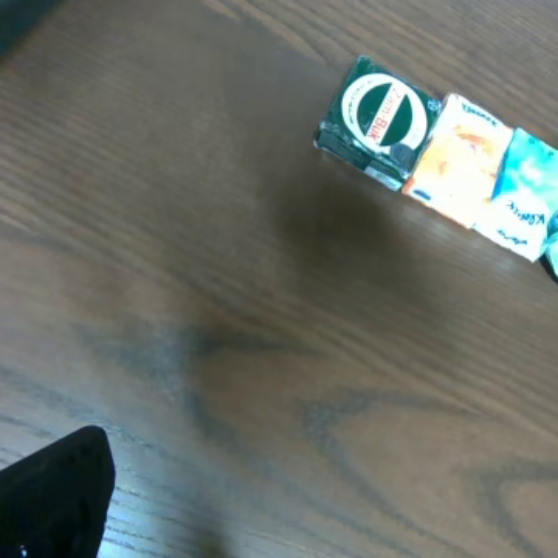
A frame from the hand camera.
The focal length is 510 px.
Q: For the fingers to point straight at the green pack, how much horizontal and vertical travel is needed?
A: right by 0.5in, up by 0.7in
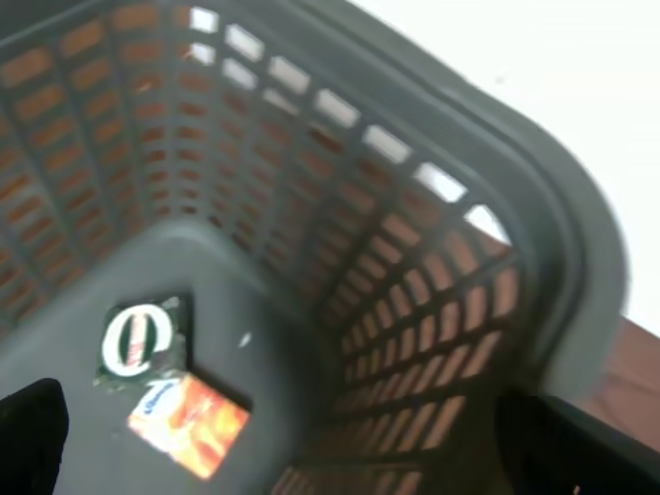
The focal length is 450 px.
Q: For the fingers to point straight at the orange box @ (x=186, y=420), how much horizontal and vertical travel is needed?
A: left by 2.6in, down by 7.2in
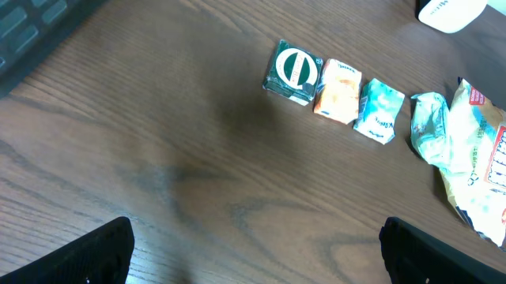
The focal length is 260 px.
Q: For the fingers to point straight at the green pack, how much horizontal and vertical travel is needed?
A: right by 1.8in, up by 0.3in
